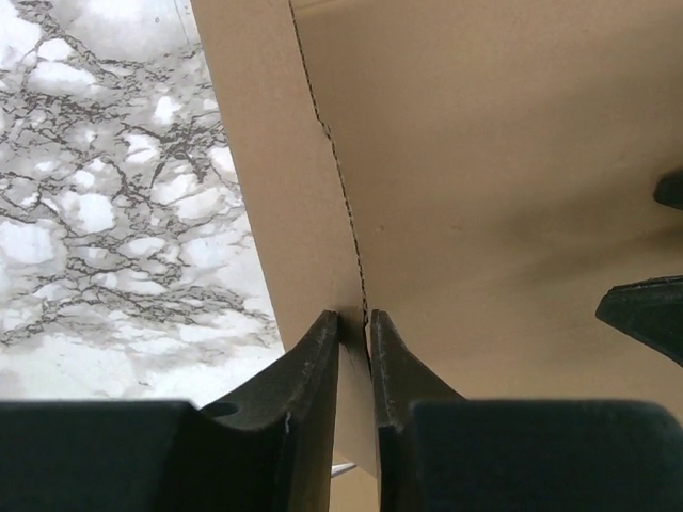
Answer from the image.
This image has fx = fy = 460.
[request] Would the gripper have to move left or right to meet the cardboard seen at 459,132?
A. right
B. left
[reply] A.
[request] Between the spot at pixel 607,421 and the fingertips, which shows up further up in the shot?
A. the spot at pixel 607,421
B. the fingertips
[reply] B.
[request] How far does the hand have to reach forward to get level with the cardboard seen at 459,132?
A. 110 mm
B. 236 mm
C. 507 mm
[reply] A.
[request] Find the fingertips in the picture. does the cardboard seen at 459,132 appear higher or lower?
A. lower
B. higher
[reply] B.
